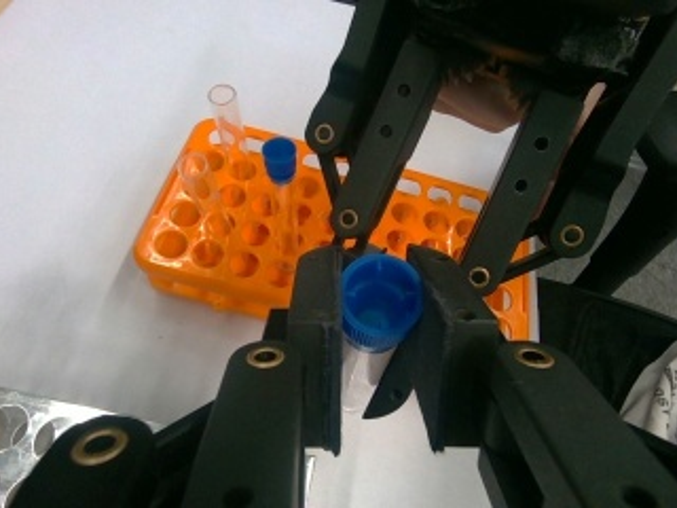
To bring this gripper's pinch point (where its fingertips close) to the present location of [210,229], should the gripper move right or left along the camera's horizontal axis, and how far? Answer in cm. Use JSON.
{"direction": "left", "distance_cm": 8.7}

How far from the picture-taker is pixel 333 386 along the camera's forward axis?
0.076m

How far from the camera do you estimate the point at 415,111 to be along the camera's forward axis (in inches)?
4.42

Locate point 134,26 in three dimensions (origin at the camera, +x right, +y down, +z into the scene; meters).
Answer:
(-0.192, -0.213, 0.425)

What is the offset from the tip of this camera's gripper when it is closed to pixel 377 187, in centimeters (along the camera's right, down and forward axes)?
(0.3, -2.5, 0.6)

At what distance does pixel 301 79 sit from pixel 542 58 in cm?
35.5

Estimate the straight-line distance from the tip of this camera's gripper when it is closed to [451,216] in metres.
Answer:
0.215

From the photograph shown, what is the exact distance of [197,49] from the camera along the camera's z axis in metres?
0.422

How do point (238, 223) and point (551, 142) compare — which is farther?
point (238, 223)

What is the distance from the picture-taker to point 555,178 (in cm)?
11.6

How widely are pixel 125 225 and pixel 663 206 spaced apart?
1.679 ft

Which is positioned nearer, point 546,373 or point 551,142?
point 546,373

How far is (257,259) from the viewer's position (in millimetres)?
278

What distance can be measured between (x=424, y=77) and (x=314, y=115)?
29 millimetres

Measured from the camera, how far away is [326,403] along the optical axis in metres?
0.078

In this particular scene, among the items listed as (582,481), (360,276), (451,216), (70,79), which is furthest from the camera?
(70,79)

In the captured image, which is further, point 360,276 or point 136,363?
point 136,363

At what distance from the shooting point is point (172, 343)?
0.960 ft

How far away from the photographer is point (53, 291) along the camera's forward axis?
0.297 metres

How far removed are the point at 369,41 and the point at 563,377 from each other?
0.088 metres

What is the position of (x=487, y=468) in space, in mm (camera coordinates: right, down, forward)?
(23, 34, 72)

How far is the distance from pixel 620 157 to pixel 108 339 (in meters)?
0.289

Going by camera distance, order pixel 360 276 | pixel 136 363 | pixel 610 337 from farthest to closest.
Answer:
pixel 610 337 > pixel 136 363 > pixel 360 276

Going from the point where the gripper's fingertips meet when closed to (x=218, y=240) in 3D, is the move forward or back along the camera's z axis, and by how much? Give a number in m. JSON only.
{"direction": "forward", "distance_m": 0.164}

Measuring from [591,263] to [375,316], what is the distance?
61.2cm

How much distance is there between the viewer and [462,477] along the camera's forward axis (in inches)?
11.09

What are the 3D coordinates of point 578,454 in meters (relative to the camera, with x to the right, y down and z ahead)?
(0.027, 0.023, 0.052)
